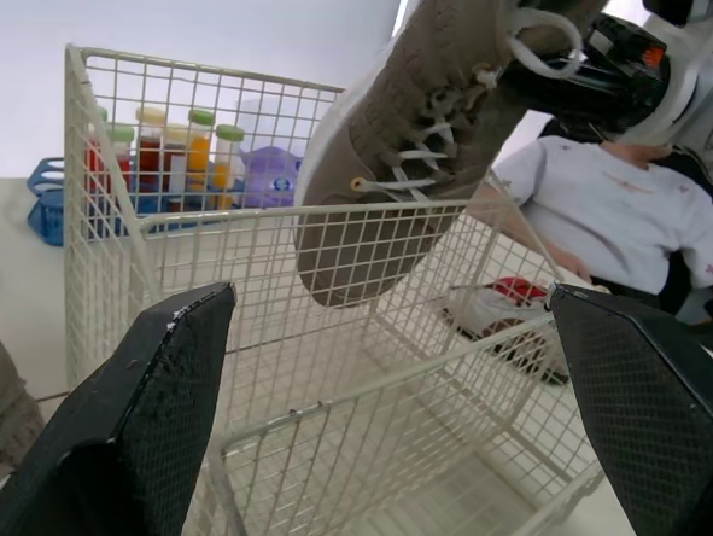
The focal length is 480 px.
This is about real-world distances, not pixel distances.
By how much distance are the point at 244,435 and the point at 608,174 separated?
47.74 inches

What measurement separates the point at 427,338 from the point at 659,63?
0.916 feet

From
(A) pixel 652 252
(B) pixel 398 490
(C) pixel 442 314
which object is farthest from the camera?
(A) pixel 652 252

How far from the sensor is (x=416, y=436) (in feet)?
1.214

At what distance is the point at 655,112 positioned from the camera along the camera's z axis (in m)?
0.243

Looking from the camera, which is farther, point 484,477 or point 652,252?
point 652,252

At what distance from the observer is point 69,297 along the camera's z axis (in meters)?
0.264

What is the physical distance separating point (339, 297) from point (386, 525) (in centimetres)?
14.5

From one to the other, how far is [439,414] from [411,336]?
0.075 m

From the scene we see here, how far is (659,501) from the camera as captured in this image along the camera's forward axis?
0.068 meters

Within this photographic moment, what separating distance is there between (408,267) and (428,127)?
0.376 ft

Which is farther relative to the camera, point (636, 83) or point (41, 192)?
point (41, 192)

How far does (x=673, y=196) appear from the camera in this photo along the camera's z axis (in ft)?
3.626

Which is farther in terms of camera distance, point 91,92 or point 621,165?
point 621,165

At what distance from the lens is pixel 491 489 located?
344 millimetres

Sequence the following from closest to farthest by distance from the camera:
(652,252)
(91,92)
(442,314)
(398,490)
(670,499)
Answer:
(670,499) → (91,92) → (398,490) → (442,314) → (652,252)

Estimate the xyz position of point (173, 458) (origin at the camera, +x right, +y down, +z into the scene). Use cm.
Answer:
(-2.7, 2.8, 6.9)

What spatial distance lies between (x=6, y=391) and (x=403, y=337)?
300 mm

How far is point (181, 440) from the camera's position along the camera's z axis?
0.235 ft

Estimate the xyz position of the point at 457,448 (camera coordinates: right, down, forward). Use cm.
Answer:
(7.8, 13.9, 37.1)

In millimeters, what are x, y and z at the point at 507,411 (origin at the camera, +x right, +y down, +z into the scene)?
(119, 112, 379)

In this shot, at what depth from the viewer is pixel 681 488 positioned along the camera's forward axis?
0.063 meters

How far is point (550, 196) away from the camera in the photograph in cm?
115.8
